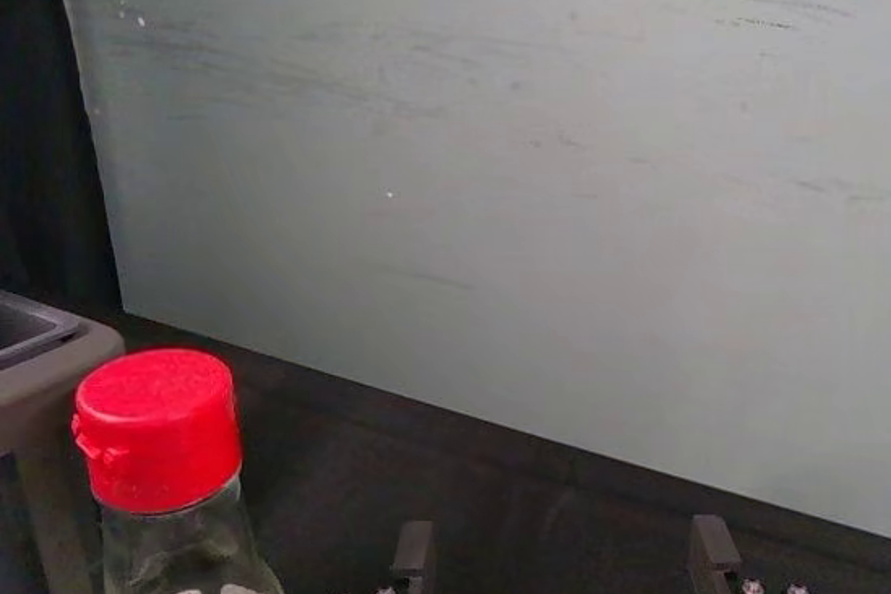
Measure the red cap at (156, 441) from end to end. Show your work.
True size ≈ 3.4 cm
Edge pixels: (146, 351), (165, 512)
Size in the image = √((165 − 146)² + (512 − 351)²) = 162 px
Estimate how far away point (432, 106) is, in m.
0.665
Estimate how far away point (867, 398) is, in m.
0.654
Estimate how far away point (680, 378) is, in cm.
70.4
